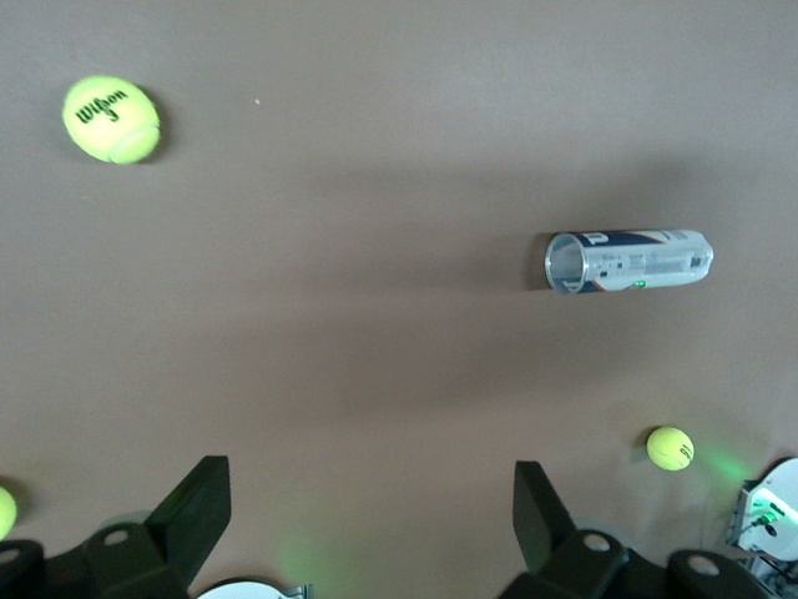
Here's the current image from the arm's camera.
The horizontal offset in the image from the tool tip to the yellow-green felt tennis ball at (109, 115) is 221 mm left.
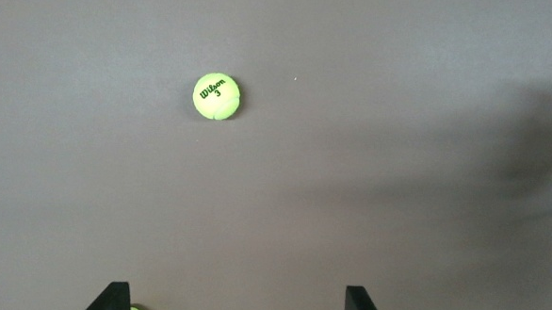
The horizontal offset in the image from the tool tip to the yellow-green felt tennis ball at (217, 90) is 52 mm left.
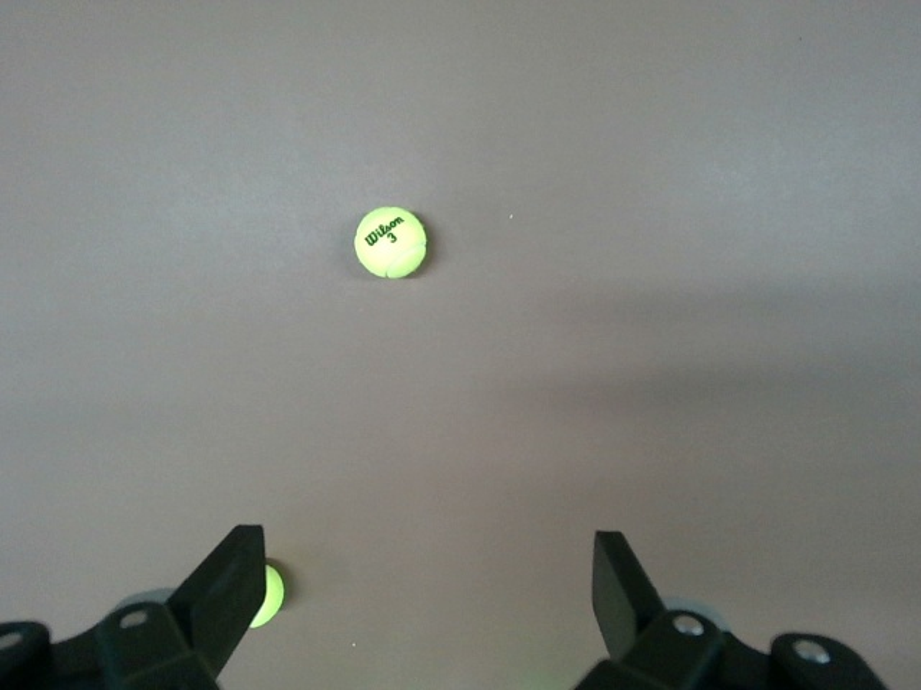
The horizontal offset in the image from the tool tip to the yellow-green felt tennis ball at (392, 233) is 58 mm left.
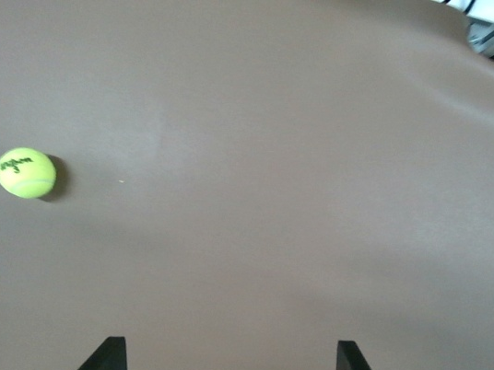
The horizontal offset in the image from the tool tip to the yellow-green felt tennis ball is 291 mm left.
